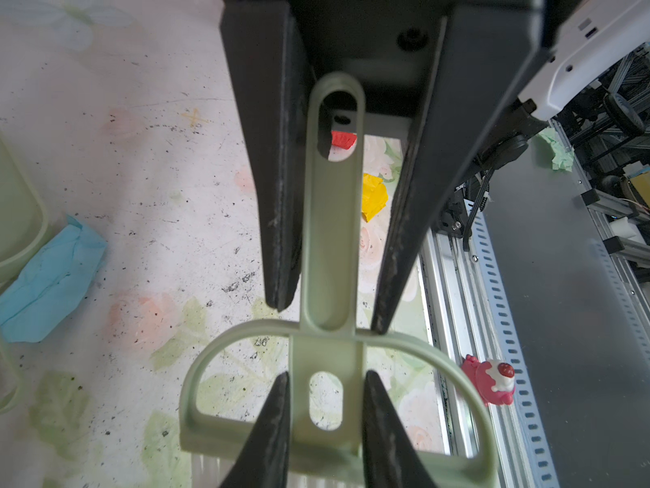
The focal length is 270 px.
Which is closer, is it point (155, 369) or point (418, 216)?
point (418, 216)

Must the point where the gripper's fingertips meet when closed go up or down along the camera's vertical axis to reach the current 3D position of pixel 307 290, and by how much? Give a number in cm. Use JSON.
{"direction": "up", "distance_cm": 3.4}

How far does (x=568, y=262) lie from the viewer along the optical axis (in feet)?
1.639

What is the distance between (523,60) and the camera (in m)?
0.059

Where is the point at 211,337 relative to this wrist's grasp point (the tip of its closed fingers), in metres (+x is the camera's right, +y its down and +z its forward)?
(-0.093, 0.023, 0.131)

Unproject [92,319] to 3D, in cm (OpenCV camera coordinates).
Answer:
(-16.8, 5.1, 20.1)

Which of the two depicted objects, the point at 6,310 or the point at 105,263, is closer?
the point at 6,310

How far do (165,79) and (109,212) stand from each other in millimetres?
160

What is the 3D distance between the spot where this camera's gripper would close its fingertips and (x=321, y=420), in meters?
0.022

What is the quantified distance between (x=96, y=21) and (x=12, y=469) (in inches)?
14.67

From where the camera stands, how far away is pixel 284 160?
0.075 m

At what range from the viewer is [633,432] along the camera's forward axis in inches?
15.56

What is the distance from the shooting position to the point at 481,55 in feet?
0.196

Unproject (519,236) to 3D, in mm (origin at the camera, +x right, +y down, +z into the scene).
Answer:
(332, -13, 464)

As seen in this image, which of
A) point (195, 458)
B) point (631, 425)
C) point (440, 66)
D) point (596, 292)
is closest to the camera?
point (440, 66)

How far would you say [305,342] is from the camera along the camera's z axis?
8.7cm

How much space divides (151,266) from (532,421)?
0.440 metres

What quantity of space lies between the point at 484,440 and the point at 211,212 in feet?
0.833

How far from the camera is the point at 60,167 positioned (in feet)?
0.744

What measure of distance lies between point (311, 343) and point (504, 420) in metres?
0.343

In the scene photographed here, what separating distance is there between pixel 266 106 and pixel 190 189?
0.735 ft

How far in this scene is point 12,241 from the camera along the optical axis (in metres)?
0.198

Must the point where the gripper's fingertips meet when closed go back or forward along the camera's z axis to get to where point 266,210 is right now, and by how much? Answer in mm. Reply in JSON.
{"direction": "back", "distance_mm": 17}

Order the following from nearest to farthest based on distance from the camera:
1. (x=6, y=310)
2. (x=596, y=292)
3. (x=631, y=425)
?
(x=6, y=310) < (x=631, y=425) < (x=596, y=292)

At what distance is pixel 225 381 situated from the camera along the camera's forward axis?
0.721ft

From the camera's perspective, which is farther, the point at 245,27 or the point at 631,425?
the point at 631,425

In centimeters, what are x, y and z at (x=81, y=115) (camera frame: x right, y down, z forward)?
(-22.2, -10.9, 24.8)
